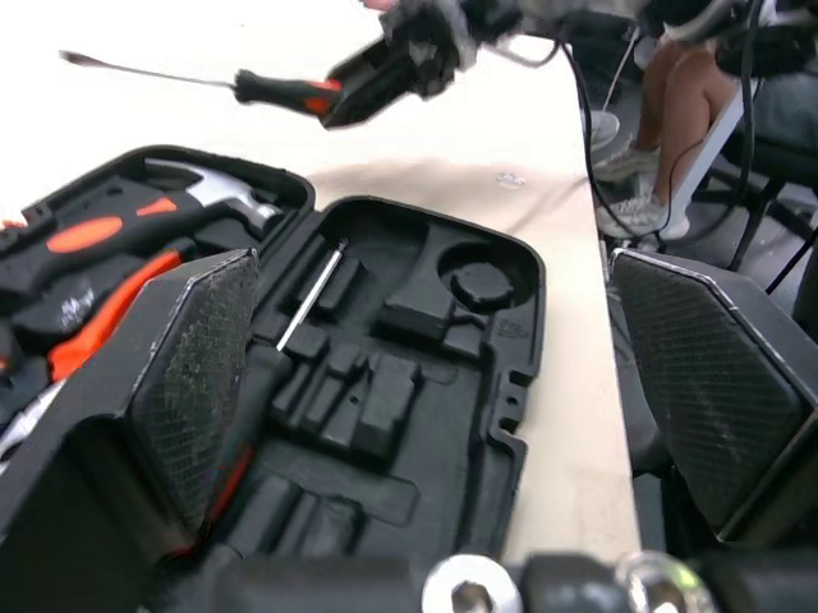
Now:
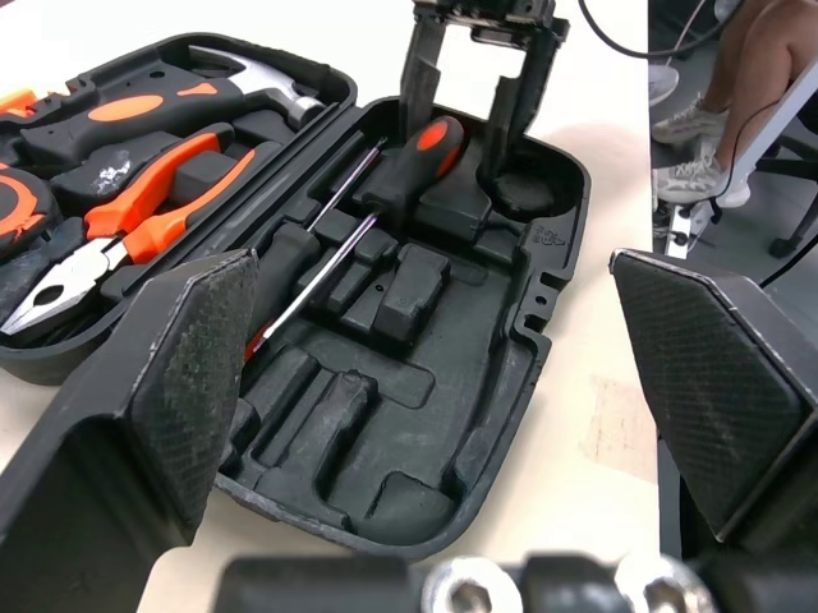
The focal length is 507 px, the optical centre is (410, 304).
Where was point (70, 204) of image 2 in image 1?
[33, 345]
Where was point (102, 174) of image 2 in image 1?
[65, 308]
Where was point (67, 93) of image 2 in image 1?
[24, 224]
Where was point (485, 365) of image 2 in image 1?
[465, 471]
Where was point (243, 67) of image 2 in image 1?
[200, 177]
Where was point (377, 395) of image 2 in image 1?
[363, 516]
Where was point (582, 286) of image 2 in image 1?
[548, 370]
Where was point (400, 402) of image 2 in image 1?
[386, 521]
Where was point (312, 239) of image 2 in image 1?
[284, 358]
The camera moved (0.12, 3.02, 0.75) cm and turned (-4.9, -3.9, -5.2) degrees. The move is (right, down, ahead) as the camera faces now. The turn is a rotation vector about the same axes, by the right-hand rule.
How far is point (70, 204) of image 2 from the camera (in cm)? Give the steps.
Match in image 1: (33, 345)
Lens distortion: small
With the camera's turn undone = (33, 345) rotated by (4.9, 3.9, 5.2) degrees = (84, 270)
Parallax in y = 270 - 204 = 66 px
Pixels from centre = 270 - 304 = -34 px
Depth = (focal length * move down - pixels from centre * move ahead) / parallax = (507 * 3.02 - (-34) * 0.75) / 66 = (1531.14 - (-25.5)) / 66 = 1556.64 / 66 = 23.6 cm
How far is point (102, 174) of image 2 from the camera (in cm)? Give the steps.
Match in image 1: (65, 308)
Lens distortion: small
With the camera's turn undone = (65, 308) rotated by (4.9, 3.9, 5.2) degrees = (115, 237)
Parallax in y = 237 - 174 = 63 px
Pixels from centre = 237 - 304 = -67 px
Depth = (focal length * move down - pixels from centre * move ahead) / parallax = (507 * 3.02 - (-67) * 0.75) / 63 = (1531.14 - (-50.25)) / 63 = 1581.39 / 63 = 25.1 cm
